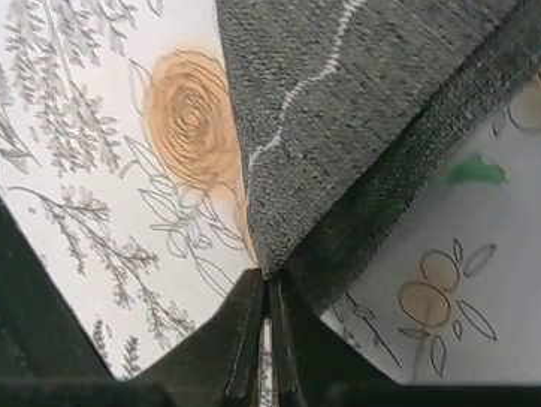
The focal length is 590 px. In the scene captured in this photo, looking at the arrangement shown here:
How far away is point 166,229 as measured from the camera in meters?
0.188

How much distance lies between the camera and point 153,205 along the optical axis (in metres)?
0.188

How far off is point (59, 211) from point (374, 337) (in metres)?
0.133

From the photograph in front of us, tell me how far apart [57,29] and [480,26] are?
0.139 metres

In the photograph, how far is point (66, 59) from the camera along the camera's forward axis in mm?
194

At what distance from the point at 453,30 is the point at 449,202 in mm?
36

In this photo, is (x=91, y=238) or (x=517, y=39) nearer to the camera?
(x=517, y=39)

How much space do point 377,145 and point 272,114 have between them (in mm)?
28

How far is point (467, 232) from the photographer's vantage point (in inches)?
4.99

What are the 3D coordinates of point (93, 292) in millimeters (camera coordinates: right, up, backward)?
(-68, -34, -224)

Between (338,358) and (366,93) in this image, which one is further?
(366,93)

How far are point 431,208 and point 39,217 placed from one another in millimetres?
164

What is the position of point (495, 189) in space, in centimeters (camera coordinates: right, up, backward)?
(4.6, 0.3, -12.0)

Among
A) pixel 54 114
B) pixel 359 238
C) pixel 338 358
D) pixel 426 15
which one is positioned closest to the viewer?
pixel 338 358

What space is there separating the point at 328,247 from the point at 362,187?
0.018m

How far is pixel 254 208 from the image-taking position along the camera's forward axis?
0.151 m

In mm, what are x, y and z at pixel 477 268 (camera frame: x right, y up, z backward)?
(45, -14, -128)

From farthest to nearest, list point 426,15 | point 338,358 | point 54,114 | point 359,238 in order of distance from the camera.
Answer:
1. point 54,114
2. point 359,238
3. point 426,15
4. point 338,358

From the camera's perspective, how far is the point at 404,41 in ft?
0.396

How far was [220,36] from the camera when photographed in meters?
0.152

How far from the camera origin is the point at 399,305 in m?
0.142

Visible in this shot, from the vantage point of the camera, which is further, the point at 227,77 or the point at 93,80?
the point at 93,80

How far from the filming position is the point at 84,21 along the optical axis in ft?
0.603
